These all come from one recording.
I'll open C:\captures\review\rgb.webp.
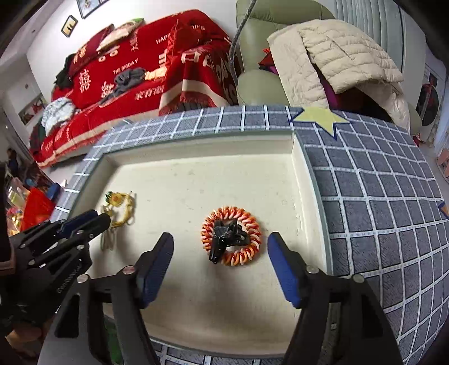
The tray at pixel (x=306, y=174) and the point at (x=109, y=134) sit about 17 in from each other.
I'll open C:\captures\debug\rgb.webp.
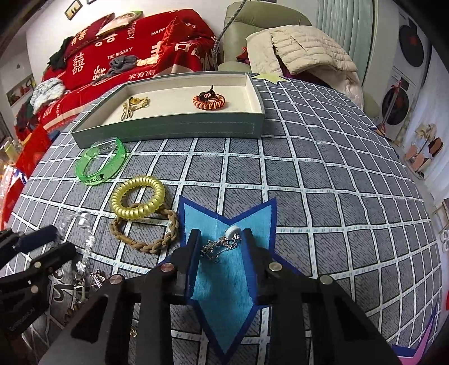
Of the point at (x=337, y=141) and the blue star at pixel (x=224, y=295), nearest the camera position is the blue star at pixel (x=224, y=295).
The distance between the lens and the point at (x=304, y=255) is 5 in.
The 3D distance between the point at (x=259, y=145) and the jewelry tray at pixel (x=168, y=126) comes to 4 in.
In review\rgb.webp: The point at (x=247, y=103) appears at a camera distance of 18 in.
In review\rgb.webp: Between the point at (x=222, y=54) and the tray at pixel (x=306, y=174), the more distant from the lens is the point at (x=222, y=54).
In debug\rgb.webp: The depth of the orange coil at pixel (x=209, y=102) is 10 in.
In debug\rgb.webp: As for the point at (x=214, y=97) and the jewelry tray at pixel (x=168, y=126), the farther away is the point at (x=214, y=97).
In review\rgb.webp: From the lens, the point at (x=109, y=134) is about 14 in away.
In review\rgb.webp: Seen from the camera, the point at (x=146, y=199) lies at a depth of 8 in.
